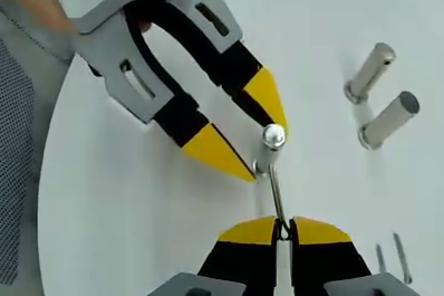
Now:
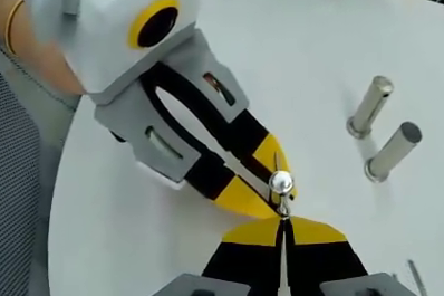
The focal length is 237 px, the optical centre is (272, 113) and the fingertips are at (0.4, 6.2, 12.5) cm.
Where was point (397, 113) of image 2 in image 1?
[396, 83]
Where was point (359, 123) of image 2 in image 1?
[357, 88]
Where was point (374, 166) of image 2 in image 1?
[368, 133]
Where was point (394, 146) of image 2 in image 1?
[390, 115]
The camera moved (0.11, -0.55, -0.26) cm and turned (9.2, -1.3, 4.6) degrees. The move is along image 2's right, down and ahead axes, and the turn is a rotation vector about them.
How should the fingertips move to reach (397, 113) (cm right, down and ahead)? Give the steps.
In image 1: (396, 83)
Lens distortion: too large to triangulate
Depth by eye ~ 24.6 cm
Right of the camera ~ 14.4 cm
Down from the camera ~ 0.0 cm
Offset = (right, down, depth) - fingertips = (14.4, 0.0, 24.6) - (0.4, 6.2, 12.5) = (14.0, -6.2, 12.1) cm
Would closing now pinch that exact spot? no
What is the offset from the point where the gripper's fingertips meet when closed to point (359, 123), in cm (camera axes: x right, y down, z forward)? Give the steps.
In image 1: (357, 88)
Lens distortion: small
Corrected for the turn = (357, 88) rotated by (-9.2, 1.3, -4.6) degrees = (362, 119)
Shift in y = 119 - 123 = -4 px, too small to triangulate
Depth by eye ~ 21.2 cm
Right of the camera ~ 8.2 cm
Down from the camera ~ 1.0 cm
Offset = (right, down, depth) - fingertips = (8.2, 1.0, 21.2) - (0.4, 6.2, 12.5) = (7.8, -5.2, 8.7) cm
Would closing now pinch that exact spot? no
